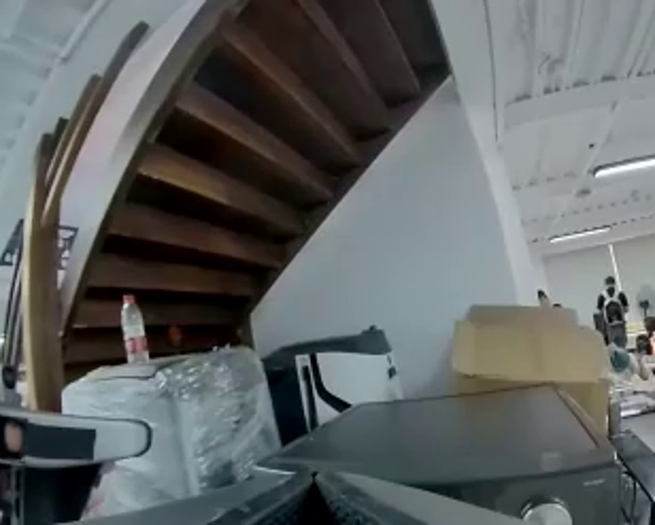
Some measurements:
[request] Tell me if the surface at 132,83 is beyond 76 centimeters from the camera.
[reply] Yes.
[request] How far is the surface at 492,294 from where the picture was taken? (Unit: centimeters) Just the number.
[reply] 162.9
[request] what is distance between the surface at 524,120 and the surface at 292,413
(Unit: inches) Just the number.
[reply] 101.6
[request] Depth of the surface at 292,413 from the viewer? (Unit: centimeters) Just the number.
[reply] 139.6
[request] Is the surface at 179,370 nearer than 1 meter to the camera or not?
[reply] Yes.
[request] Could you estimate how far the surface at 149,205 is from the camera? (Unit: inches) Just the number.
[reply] 51.8
